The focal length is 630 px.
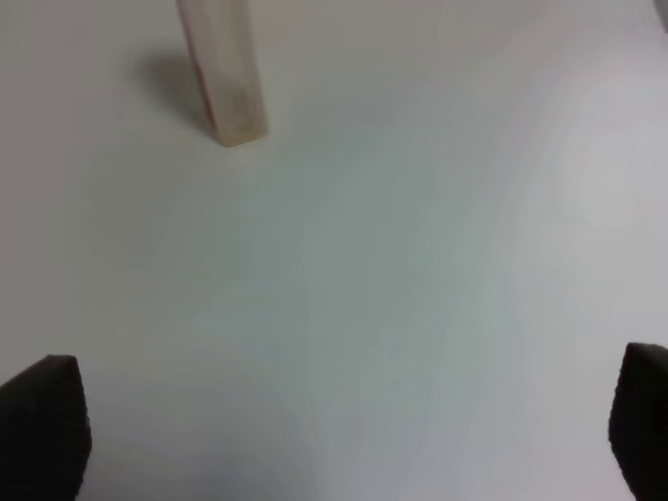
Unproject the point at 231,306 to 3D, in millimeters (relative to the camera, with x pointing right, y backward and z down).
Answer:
(-69, -430, 35)

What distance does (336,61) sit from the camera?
0.595 m

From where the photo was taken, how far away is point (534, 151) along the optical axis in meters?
0.515

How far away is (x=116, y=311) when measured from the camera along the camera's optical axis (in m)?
0.429

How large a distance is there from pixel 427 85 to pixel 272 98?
5.52 inches

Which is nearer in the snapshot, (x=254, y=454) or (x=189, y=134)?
(x=254, y=454)

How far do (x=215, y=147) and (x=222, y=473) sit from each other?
27.1 centimetres

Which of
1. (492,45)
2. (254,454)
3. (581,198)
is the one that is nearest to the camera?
(254,454)

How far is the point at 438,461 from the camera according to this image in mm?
362

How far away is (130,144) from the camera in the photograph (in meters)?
0.532

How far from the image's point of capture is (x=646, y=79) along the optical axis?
566mm

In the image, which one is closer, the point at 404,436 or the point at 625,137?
the point at 404,436

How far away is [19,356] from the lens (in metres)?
0.401

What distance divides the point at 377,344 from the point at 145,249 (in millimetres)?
185

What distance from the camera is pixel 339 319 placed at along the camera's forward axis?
0.422 metres

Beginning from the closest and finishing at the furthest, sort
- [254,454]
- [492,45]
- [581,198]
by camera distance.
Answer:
[254,454]
[581,198]
[492,45]

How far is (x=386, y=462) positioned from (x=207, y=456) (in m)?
0.104

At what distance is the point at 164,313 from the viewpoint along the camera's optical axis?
0.428m

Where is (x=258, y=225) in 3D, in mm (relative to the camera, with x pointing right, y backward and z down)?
(-56, -474, -22)

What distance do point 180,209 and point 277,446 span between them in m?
0.206

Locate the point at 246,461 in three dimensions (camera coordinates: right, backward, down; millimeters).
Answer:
(-49, -366, 120)

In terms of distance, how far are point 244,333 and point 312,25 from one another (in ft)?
1.131
